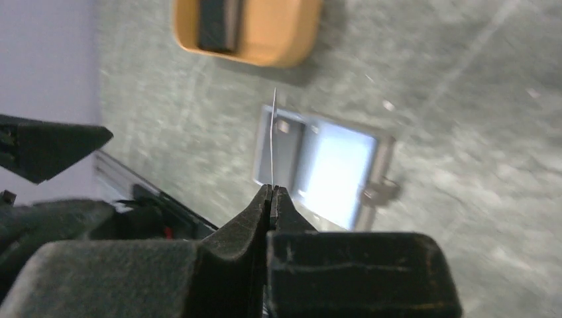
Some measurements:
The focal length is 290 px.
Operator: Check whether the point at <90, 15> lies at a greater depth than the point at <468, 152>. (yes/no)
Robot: Yes.
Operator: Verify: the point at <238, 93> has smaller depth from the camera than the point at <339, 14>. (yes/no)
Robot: No.
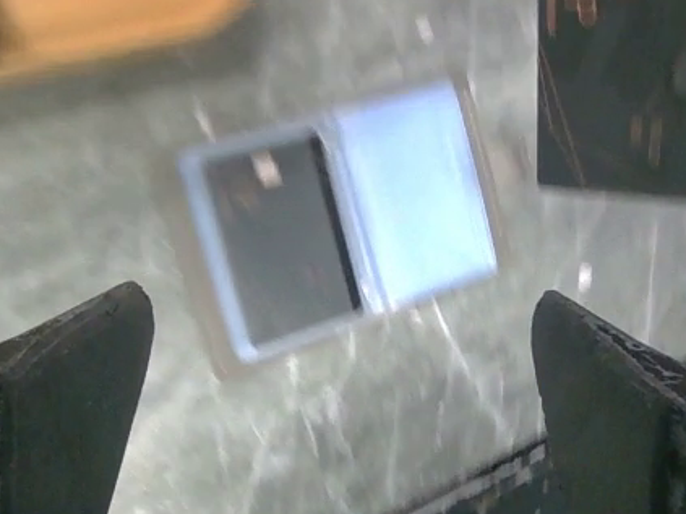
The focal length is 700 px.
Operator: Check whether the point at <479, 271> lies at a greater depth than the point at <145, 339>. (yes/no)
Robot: Yes.
